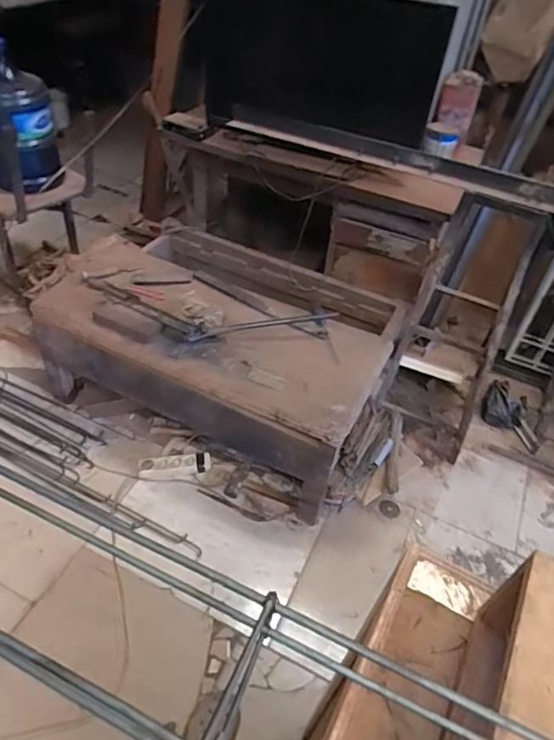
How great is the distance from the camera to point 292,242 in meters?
2.19

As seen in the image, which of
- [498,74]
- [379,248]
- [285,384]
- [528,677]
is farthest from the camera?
[498,74]

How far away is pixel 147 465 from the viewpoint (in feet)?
5.82

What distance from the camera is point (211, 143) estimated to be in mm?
1933

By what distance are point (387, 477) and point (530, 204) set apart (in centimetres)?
84.4

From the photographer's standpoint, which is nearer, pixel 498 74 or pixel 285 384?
pixel 285 384

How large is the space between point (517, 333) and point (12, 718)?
7.368ft

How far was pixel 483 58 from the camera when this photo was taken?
6.778ft

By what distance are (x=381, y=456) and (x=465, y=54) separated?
5.366 feet

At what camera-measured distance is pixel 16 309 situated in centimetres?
234.7

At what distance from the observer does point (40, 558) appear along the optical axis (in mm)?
1589

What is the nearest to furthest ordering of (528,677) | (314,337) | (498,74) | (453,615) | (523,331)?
(528,677)
(453,615)
(314,337)
(498,74)
(523,331)

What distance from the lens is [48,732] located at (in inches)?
49.09

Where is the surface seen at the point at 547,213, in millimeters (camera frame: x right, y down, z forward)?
(705, -406, 1359)

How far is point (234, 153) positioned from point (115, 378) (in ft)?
3.12

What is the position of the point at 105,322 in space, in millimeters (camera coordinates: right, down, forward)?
(-534, -147, 1627)

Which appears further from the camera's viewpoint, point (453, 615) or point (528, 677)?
point (453, 615)

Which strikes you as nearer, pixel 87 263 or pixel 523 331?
pixel 87 263

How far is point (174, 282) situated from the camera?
1844 mm

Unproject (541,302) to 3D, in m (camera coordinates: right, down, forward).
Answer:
(1.137, -0.290, 2.240)

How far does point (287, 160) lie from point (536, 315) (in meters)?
1.27

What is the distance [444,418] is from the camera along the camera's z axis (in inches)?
84.84

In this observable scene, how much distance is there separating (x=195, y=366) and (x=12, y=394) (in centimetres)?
89.5
